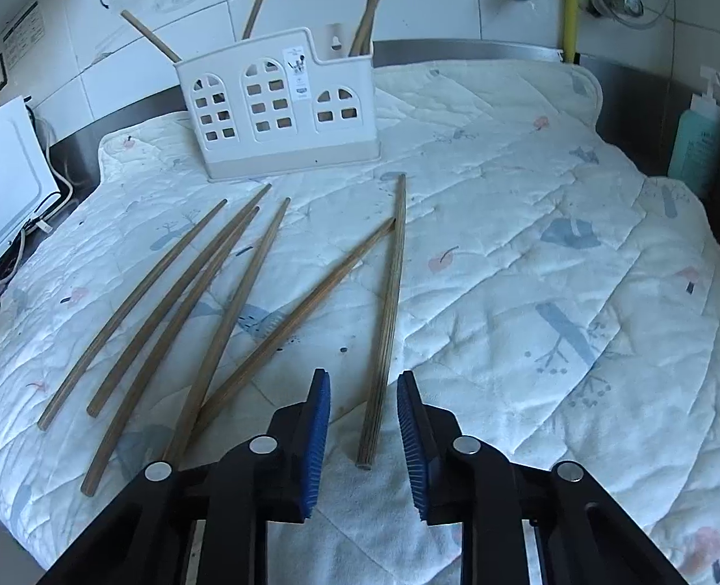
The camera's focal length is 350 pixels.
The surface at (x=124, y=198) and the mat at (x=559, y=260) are 487 mm apart.
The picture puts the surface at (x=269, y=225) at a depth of 255 mm.
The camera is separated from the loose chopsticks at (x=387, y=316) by 170 mm.
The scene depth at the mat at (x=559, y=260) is 186 mm.
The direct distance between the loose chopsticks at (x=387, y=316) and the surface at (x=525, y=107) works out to 376 mm.
